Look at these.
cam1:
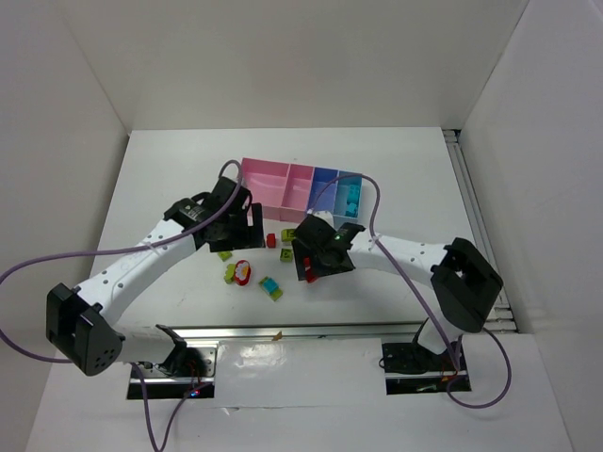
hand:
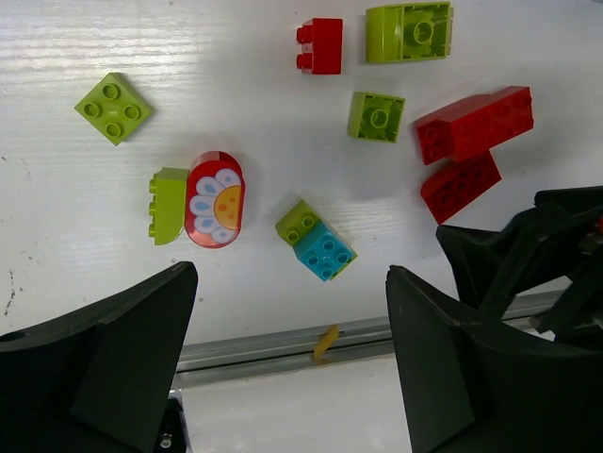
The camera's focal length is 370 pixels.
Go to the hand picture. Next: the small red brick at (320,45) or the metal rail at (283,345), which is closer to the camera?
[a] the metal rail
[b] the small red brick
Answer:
b
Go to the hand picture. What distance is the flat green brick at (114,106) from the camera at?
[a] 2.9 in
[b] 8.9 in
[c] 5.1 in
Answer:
b
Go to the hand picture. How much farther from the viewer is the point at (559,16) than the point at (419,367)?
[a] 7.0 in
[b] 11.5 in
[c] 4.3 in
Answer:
a
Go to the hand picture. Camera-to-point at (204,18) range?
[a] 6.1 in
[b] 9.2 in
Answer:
b
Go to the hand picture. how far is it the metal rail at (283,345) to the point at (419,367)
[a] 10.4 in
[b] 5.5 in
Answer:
a
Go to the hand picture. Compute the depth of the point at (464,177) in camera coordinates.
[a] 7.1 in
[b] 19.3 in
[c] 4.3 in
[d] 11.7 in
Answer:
d
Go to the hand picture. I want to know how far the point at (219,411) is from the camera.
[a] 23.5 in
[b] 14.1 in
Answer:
b
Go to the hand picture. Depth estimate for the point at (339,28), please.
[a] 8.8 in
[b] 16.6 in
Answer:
a
